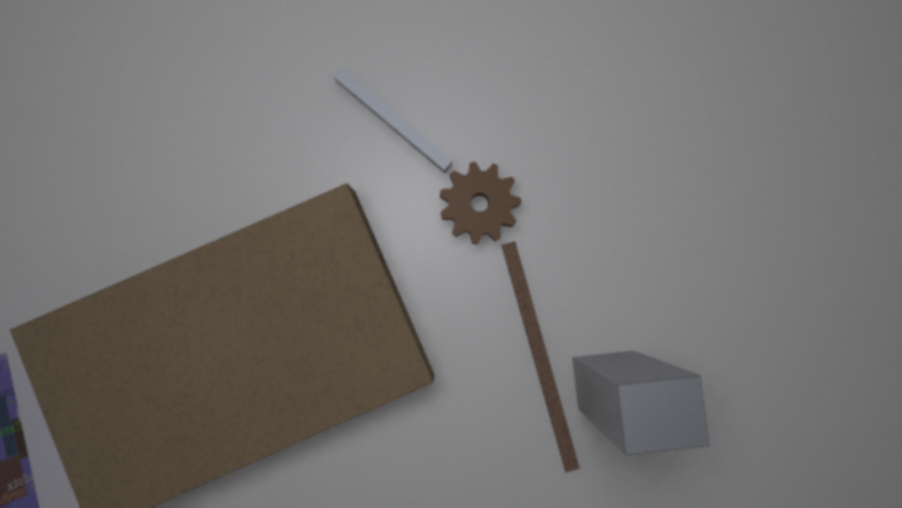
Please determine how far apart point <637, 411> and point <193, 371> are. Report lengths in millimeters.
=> 275
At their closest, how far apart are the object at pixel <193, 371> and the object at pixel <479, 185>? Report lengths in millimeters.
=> 49
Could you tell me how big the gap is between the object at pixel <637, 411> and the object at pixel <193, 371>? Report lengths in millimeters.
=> 98
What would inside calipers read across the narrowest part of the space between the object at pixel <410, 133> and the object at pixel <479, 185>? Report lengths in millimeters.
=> 5
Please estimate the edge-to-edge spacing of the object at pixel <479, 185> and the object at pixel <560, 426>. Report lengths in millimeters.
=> 4
